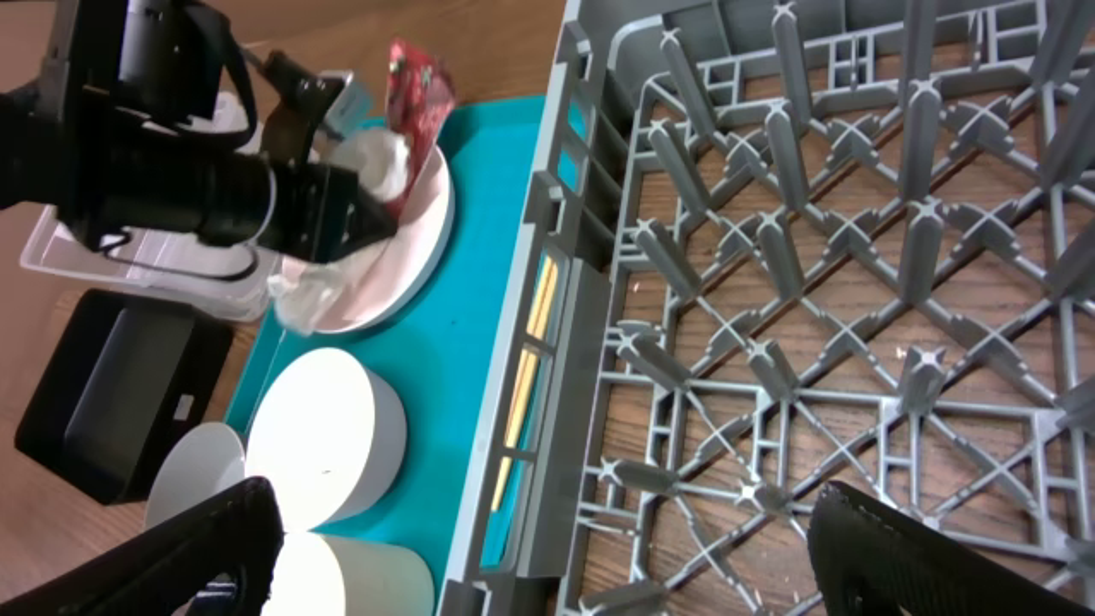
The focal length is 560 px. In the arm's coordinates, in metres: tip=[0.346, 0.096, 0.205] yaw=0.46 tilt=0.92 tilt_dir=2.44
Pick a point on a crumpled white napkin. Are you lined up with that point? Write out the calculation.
Crumpled white napkin: pixel (372, 163)
Going straight down, the gripper lands at: (737, 525)
Offset right in the picture ≈ -0.228 m
Offset up in the picture ≈ 0.252 m
Picture right, in the arm's axes = (cos(yaw), sin(yaw)) = (cos(0.46), sin(0.46)) = (0.896, 0.444)
Picture up, in the arm's axes = (-sin(yaw), cos(yaw)) = (-0.444, 0.896)
Move = offset right × picture right + offset up × picture up = -0.228 × (0.896, 0.444) + 0.252 × (-0.444, 0.896) = (-0.316, 0.125) m
Goal = tip + move = (0.346, 0.096) + (-0.316, 0.125) = (0.030, 0.221) m
Distance to move = √((-0.316)² + 0.125²) = 0.340 m
Lined up (within 0.02 m)? 0.340 ≥ 0.02, so no
